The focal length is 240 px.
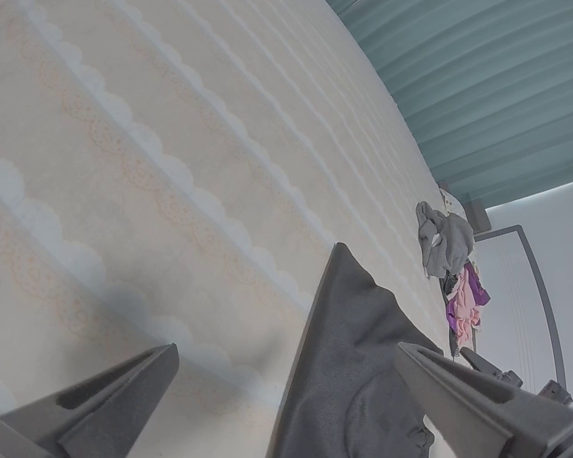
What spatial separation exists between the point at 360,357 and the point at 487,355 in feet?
3.95

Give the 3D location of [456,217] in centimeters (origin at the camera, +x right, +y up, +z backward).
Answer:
(44.7, 3.2, -54.0)

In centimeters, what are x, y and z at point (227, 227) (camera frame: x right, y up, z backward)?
(-4.0, 0.1, -15.8)

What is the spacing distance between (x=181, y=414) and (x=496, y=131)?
1.91m

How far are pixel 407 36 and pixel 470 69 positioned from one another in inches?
16.60

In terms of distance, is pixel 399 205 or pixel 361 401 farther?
pixel 399 205

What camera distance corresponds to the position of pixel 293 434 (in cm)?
12.9

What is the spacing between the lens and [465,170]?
4.662 ft

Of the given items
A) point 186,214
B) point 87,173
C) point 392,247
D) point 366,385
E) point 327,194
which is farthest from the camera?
point 392,247

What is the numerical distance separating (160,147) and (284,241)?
11.6 cm

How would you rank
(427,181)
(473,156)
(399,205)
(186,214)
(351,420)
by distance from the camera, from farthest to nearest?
(473,156)
(427,181)
(399,205)
(351,420)
(186,214)

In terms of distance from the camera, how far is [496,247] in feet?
3.93

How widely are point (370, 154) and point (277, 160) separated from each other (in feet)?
0.92

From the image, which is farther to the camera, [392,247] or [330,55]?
[330,55]

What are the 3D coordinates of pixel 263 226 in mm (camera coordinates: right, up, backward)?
(-18, 2, -182)

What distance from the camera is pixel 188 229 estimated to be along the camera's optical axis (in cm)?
13.7

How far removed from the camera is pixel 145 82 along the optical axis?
0.14 metres

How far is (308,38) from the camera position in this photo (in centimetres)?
40.5

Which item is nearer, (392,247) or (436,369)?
(436,369)

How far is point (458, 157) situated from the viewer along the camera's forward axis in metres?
1.39

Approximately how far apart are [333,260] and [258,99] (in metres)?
0.18

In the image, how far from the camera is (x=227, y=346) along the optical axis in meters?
0.13

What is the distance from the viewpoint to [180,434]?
9.4cm
